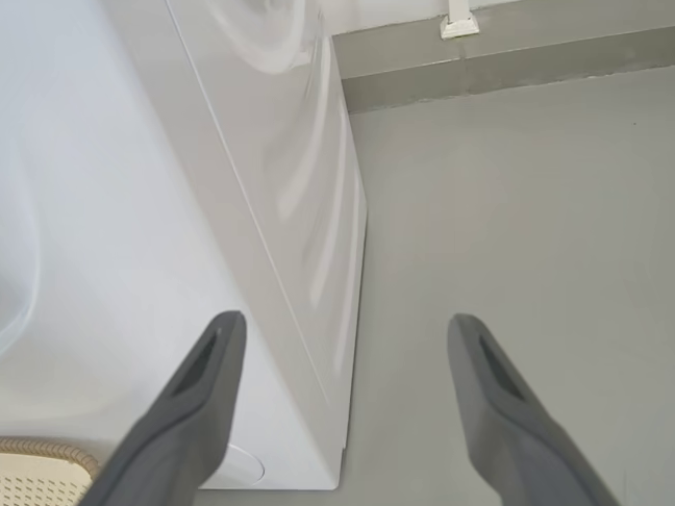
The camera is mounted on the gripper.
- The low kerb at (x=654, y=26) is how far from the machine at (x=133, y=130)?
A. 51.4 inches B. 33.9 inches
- B. 33.9 inches
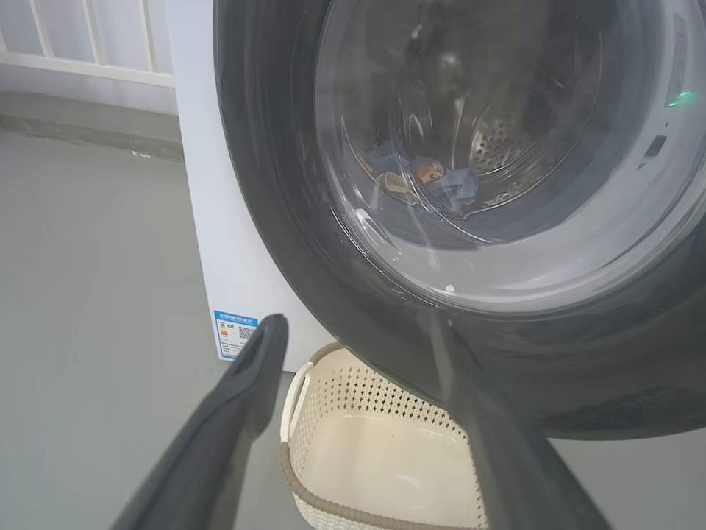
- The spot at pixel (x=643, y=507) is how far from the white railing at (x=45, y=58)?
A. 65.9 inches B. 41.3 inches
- A. 65.9 inches
